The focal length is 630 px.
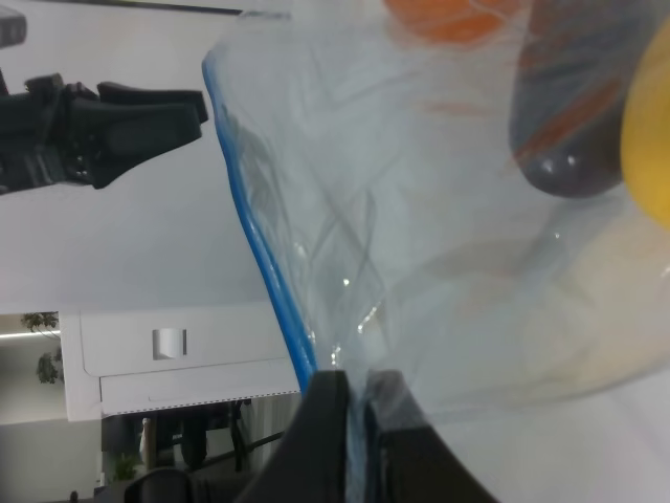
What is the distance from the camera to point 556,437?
289 mm

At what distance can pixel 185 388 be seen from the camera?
1491 mm

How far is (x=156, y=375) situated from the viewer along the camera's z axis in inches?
58.15

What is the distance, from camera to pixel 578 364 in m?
0.279

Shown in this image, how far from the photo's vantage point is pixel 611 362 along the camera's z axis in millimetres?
272
